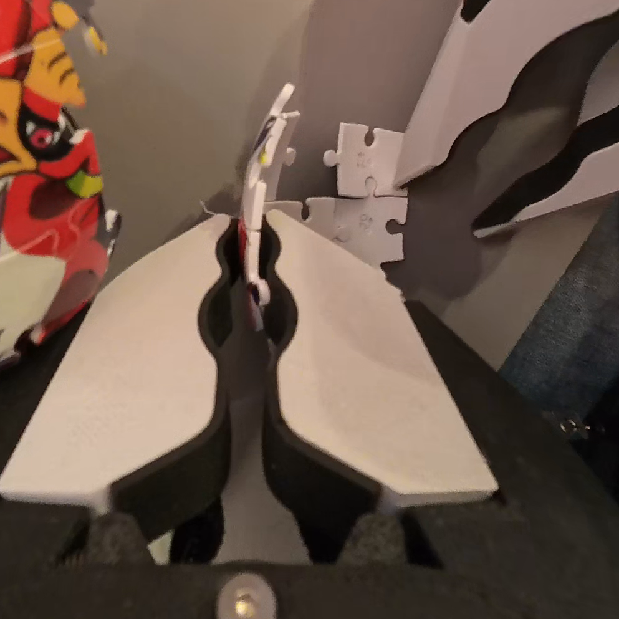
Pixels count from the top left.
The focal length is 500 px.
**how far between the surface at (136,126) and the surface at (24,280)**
11.3 centimetres

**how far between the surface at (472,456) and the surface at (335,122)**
14.0 centimetres

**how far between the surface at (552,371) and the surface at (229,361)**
17.0 centimetres

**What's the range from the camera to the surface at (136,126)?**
16.2 centimetres

